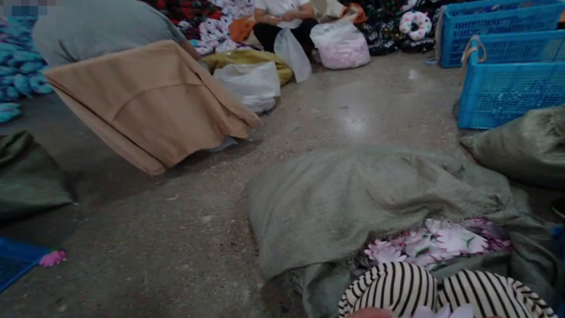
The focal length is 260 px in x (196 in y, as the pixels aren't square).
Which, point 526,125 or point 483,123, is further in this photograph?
point 483,123

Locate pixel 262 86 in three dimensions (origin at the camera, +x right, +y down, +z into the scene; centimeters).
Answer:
(-9.8, -56.3, 166.1)

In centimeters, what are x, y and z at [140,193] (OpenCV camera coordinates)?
(-65.3, 22.7, 145.5)

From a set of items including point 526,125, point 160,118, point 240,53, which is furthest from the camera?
point 240,53

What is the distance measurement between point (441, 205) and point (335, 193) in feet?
0.992

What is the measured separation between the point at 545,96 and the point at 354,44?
1497 mm

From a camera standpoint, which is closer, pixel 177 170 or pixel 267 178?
pixel 267 178

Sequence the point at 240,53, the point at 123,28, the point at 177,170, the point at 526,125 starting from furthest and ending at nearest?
1. the point at 240,53
2. the point at 177,170
3. the point at 123,28
4. the point at 526,125

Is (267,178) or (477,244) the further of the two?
(267,178)

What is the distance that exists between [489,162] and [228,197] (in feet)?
3.663

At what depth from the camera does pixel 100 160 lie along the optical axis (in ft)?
6.399

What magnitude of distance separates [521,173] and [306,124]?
1.144 meters

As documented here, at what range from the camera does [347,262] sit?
1.955 ft

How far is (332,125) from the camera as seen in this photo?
1516 mm

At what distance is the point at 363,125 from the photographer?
4.674 feet

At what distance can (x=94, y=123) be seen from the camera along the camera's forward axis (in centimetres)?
120.2

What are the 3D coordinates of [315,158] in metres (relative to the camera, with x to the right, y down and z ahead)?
(0.113, -0.003, 0.871)

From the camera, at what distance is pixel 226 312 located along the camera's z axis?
2.603 ft

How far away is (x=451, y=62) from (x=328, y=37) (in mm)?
945

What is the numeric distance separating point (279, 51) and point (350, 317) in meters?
2.154

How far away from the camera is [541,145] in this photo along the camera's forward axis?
0.621m

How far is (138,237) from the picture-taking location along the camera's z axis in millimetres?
1194

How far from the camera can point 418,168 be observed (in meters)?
0.732
